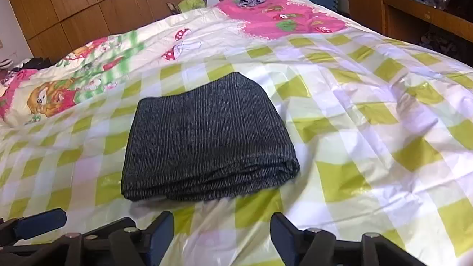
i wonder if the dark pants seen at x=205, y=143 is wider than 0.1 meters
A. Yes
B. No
A
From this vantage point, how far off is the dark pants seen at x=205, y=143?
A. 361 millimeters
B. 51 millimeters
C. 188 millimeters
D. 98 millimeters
A
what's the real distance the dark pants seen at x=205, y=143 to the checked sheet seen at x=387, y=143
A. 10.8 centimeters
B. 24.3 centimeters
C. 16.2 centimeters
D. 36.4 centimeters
B
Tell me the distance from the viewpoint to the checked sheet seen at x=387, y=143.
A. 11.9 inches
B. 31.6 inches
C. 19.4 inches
A
